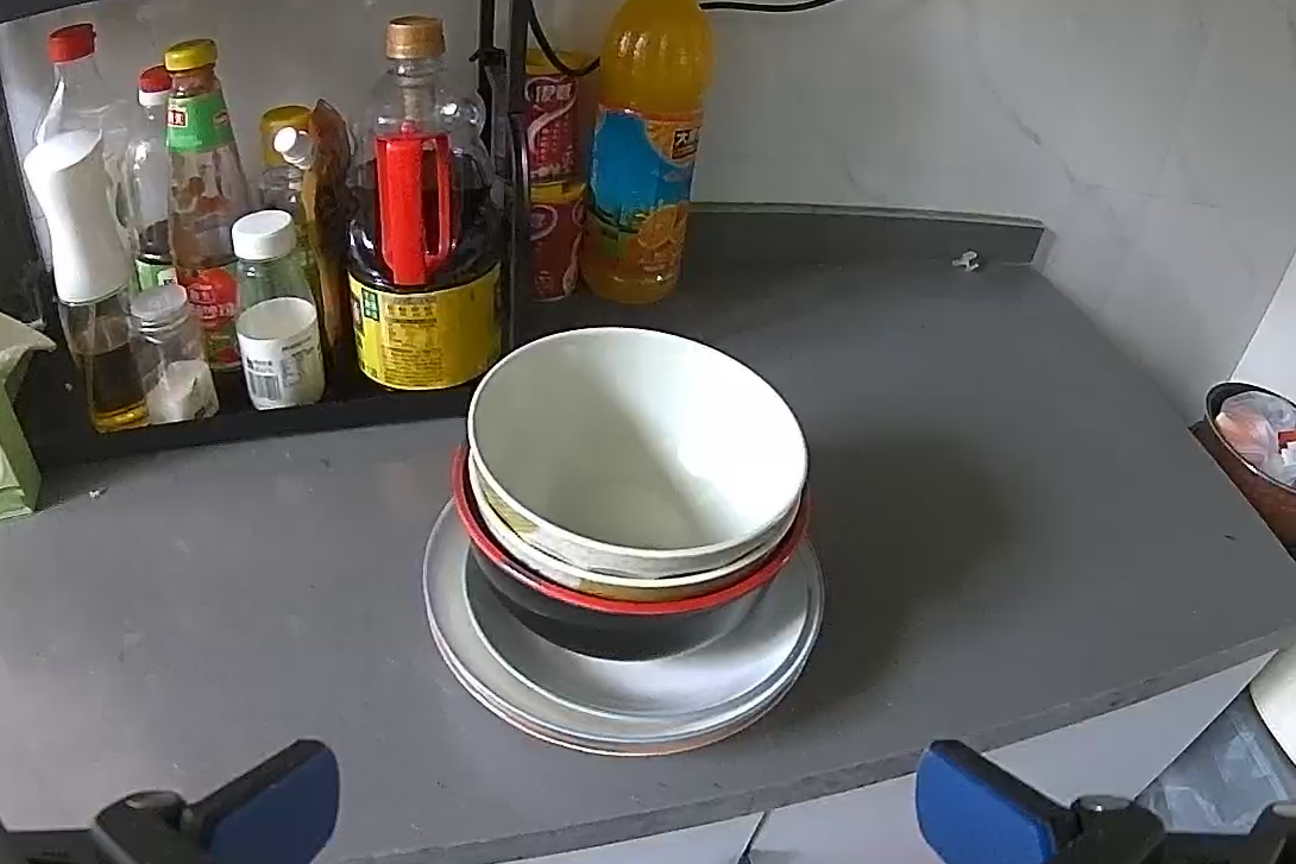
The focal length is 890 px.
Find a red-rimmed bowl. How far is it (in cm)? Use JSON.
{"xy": [603, 626], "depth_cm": 38.3}
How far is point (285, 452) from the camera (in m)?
0.57
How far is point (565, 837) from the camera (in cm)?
41.7
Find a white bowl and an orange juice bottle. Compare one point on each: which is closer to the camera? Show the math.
White bowl: pixel (629, 449), depth ≈ 47.3 cm
Orange juice bottle: pixel (655, 58), depth ≈ 57.5 cm
Depths: 47.3 < 57.5
Closer: white bowl
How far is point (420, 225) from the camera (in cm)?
49.7
